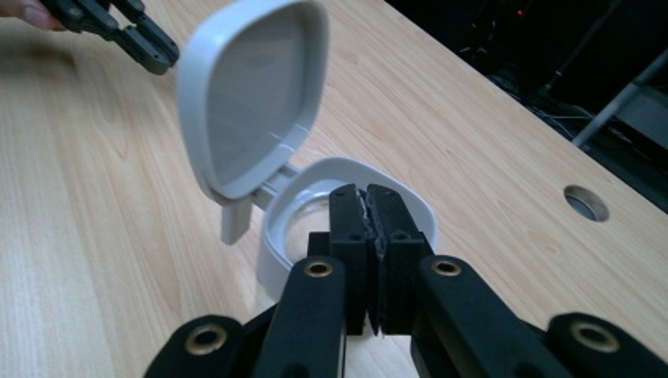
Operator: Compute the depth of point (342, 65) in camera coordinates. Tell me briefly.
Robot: The estimated depth of point (342, 65) from the camera is 442 millimeters.
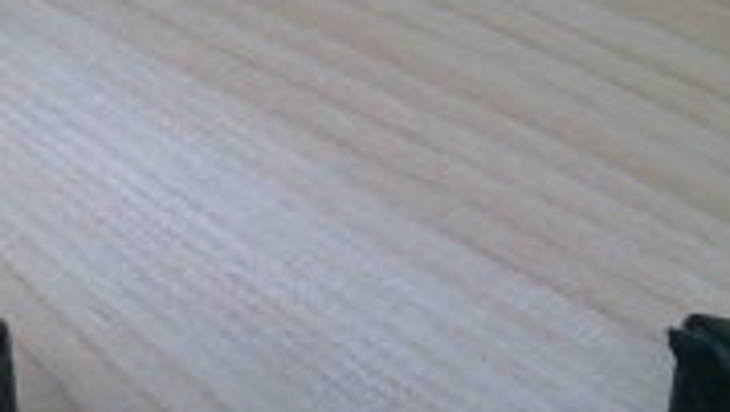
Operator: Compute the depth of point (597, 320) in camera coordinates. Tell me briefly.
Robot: The estimated depth of point (597, 320) from the camera is 117 millimeters.
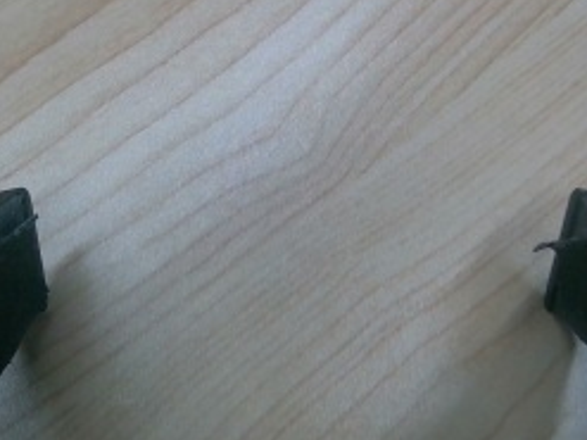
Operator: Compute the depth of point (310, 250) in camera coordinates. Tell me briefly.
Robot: The estimated depth of point (310, 250) from the camera is 101 millimeters.
